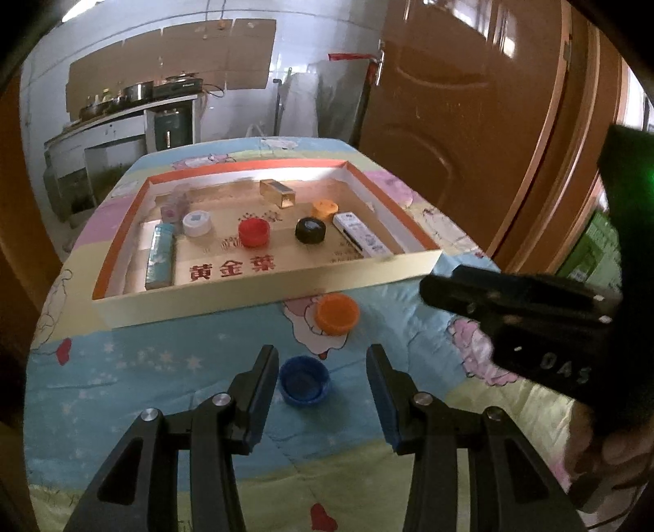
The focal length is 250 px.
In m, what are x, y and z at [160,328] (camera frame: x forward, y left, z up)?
(0.153, 0.120, -0.031)

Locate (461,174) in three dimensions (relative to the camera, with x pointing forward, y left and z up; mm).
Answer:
(564, -377, 304)

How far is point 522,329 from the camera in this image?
0.063 meters

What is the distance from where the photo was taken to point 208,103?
1370mm

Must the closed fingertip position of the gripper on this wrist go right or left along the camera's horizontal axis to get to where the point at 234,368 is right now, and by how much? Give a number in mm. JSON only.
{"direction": "left", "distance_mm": 57}

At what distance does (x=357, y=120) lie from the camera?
106.8 cm

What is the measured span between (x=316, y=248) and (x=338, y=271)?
0.199 ft

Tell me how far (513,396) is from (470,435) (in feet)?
0.490

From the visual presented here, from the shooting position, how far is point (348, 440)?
0.411 feet

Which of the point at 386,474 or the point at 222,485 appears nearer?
the point at 222,485

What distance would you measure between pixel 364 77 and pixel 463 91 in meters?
0.711

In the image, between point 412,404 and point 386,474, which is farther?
point 386,474

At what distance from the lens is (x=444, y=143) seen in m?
0.588

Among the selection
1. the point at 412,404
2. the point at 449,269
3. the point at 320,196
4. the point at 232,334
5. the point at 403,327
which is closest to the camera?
the point at 412,404

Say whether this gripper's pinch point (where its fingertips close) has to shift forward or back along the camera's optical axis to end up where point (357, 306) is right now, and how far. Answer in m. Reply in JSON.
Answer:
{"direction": "forward", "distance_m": 0.052}

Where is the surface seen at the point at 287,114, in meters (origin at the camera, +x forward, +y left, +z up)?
(1.201, 0.215, 0.993)

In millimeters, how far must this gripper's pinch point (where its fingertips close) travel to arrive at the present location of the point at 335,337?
45

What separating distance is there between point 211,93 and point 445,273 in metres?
2.038

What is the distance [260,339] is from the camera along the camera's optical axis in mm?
164

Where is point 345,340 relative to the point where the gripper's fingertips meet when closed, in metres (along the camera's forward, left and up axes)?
(0.043, -0.015, -0.004)

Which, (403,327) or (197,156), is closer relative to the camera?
(403,327)

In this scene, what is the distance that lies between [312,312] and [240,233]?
0.100m

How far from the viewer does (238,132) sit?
1.666 meters

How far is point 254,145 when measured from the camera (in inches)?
18.66

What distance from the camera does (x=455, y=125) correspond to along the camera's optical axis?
0.527 m

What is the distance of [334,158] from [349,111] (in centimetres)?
108.0

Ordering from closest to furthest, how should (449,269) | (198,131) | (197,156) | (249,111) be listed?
(449,269)
(197,156)
(198,131)
(249,111)
